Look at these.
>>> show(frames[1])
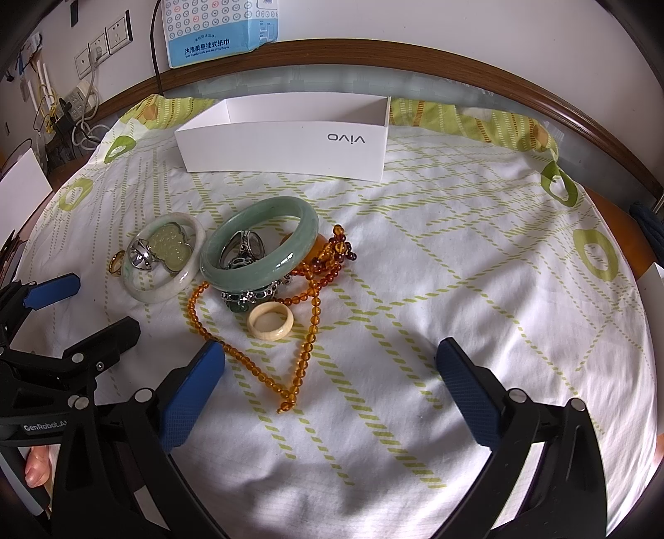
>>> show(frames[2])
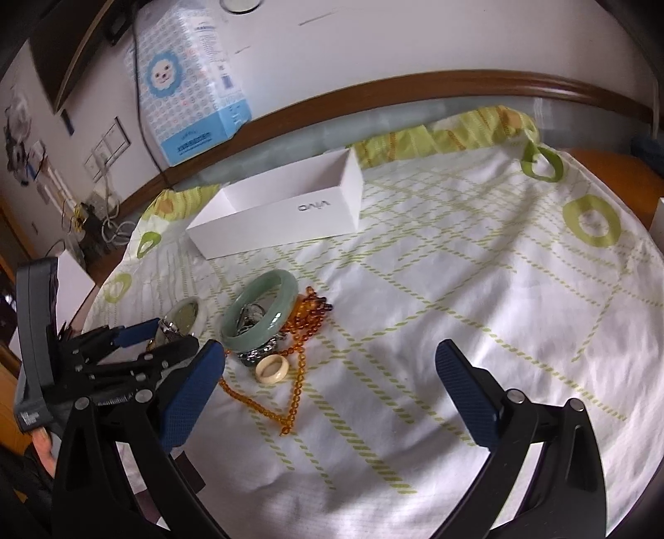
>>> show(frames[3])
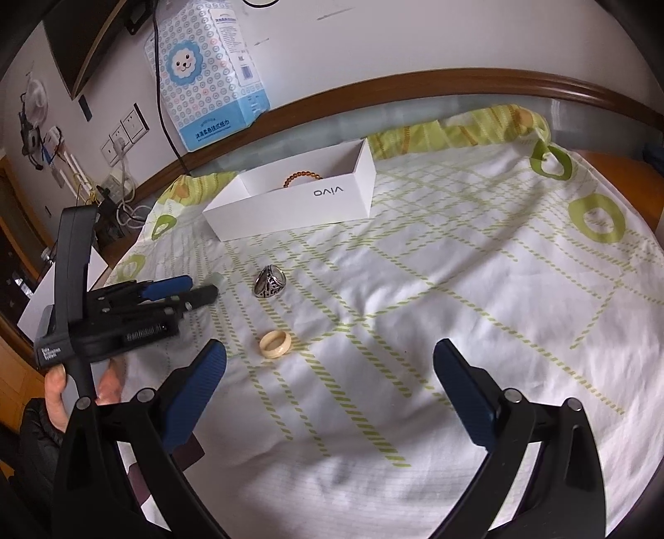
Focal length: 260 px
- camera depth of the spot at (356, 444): 4.0 in.
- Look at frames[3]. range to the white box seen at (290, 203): 9.1 in.
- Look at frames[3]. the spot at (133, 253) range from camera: 14.8 in.
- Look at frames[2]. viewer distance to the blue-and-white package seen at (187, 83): 9.8 in.
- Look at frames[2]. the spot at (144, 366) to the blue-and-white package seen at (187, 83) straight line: 14.4 in.
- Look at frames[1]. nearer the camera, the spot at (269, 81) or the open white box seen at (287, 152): The open white box seen at (287, 152).
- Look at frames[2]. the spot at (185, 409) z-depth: 2.7 in.
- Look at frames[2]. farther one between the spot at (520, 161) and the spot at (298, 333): The spot at (520, 161).
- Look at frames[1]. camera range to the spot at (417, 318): 4.7 in.
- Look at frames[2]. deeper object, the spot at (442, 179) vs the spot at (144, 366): The spot at (442, 179).
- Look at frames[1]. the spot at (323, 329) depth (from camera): 4.6 in.
